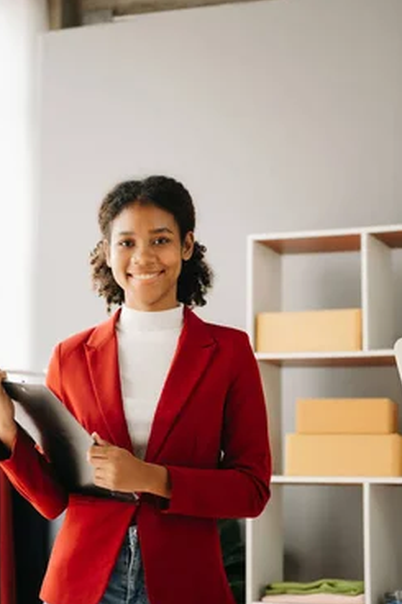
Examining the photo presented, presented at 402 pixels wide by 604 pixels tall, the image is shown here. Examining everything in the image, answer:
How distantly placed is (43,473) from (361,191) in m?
2.41

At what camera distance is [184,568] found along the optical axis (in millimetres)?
2253

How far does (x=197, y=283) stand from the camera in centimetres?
265

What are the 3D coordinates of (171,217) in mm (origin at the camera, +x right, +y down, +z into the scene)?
(-59, -168, 2533)

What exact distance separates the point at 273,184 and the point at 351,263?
0.44m

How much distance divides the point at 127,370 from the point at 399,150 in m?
2.27

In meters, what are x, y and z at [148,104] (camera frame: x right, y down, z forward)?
(-0.20, -0.75, 4.87)

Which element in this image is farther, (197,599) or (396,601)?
(396,601)

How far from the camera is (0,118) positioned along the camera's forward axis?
4831 mm

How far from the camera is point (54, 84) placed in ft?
16.5

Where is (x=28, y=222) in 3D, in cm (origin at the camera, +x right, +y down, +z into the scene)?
(-66, -31, 491)

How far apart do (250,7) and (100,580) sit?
301cm

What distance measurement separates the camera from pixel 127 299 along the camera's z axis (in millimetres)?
2559

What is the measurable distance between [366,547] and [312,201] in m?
1.30

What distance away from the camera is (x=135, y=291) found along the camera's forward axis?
2.50 m

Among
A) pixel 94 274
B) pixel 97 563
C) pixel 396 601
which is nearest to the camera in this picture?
pixel 97 563

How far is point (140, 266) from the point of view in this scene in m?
2.49

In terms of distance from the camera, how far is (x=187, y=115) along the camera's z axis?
481 cm

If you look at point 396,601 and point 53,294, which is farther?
point 53,294

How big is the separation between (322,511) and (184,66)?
5.69ft

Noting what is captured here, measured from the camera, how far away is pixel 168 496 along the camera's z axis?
2.25 meters

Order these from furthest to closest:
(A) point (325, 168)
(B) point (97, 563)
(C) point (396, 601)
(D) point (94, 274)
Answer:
(A) point (325, 168) > (C) point (396, 601) > (D) point (94, 274) > (B) point (97, 563)

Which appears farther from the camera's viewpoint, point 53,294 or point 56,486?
point 53,294
